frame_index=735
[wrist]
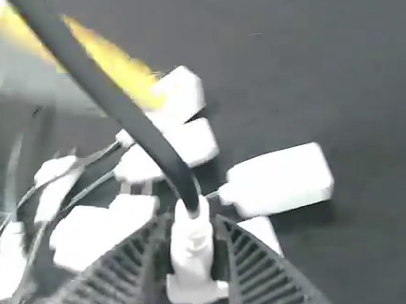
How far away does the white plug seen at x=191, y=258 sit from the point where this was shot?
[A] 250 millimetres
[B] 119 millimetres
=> [B] 119 millimetres
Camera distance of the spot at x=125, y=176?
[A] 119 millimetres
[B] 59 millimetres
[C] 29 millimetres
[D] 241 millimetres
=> [D] 241 millimetres
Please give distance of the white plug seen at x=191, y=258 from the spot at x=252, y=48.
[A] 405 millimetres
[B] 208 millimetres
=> [B] 208 millimetres
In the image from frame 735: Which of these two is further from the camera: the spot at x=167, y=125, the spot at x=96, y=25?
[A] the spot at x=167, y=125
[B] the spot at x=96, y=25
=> [B] the spot at x=96, y=25
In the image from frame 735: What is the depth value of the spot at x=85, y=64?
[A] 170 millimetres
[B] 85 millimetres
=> [B] 85 millimetres
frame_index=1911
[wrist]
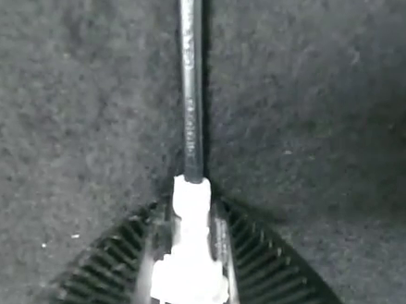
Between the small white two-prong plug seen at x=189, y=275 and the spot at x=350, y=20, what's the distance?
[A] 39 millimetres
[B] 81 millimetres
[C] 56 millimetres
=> [B] 81 millimetres
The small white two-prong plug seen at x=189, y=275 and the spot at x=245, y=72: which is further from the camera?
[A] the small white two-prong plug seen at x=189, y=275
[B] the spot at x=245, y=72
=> [A] the small white two-prong plug seen at x=189, y=275
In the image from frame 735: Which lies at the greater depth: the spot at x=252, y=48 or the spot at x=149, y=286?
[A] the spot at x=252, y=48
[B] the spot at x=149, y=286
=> [A] the spot at x=252, y=48
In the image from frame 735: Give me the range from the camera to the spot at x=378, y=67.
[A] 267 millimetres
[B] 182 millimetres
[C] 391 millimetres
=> [A] 267 millimetres
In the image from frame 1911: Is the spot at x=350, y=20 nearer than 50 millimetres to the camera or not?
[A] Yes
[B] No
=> [B] No
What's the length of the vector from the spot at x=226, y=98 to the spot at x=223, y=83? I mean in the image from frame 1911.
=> 4 millimetres
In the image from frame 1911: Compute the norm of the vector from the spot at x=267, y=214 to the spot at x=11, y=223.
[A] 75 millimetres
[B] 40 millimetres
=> [A] 75 millimetres
